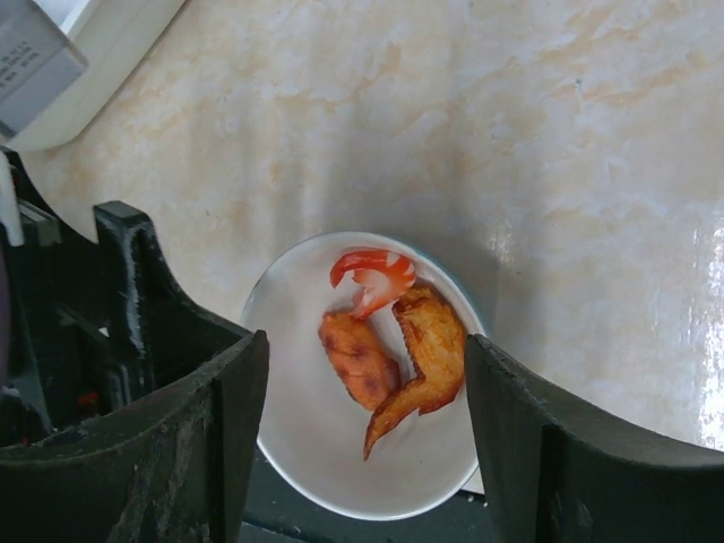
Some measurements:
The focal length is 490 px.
Operator: How far do I shift left or right to line up with the bowl at pixel (419, 466) (cm)?
Robot: 2.7 centimeters to the right
Operator: How far forward until the jaws are level with the bowl at pixel (419, 466) (cm)?
Robot: 1.6 centimeters
